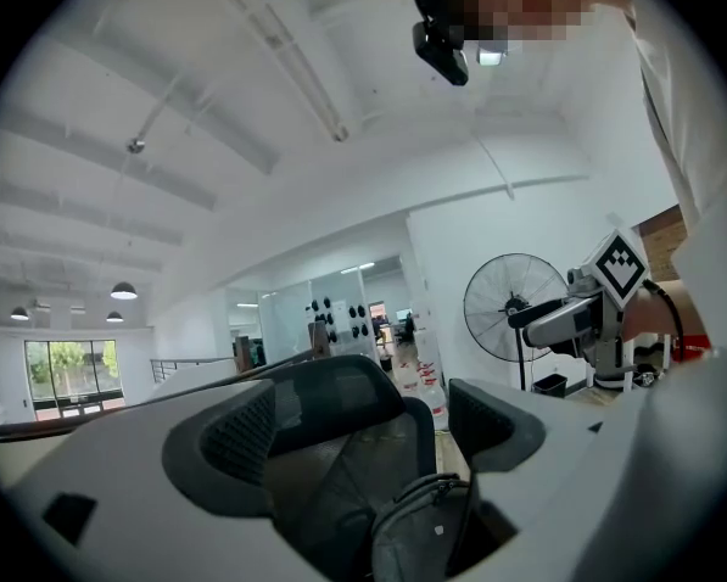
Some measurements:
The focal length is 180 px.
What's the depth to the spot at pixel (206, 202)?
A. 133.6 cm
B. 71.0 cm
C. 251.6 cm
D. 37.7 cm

C. 251.6 cm

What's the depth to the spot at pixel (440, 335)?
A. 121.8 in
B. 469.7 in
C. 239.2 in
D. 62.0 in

D. 62.0 in

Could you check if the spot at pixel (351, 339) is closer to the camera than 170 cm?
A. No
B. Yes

A. No

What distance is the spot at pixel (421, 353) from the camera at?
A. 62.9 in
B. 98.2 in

B. 98.2 in

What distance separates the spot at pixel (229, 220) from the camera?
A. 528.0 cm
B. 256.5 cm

B. 256.5 cm

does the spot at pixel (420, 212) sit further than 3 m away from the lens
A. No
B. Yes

A. No

